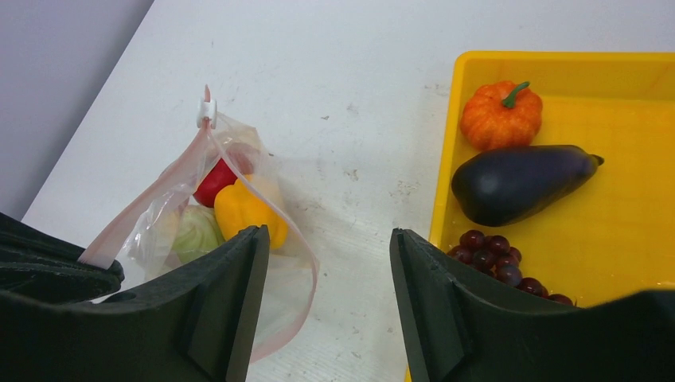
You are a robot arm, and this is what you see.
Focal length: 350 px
Q1. Suppose a half-photo thumbnail must exclude the dark purple eggplant. Which half, left or right, should it show?
A1. left

Q2. When the wrist drifts right in the image from above the yellow toy pepper at [247, 211], is it going away from or toward the orange pumpkin?
A2. toward

Q3. If I want a cropped picture showing the orange pumpkin without the yellow toy pepper at [247, 211], should I cut from the left or right side?
A3. left

Q4. If this photo were mirrored side-to-side, on which side of centre would the dark purple eggplant be: right or left?
A4. left

Q5. If this photo were turned upside down, which would then appear higher in it: the dark purple eggplant or the orange pumpkin?
A5. the dark purple eggplant

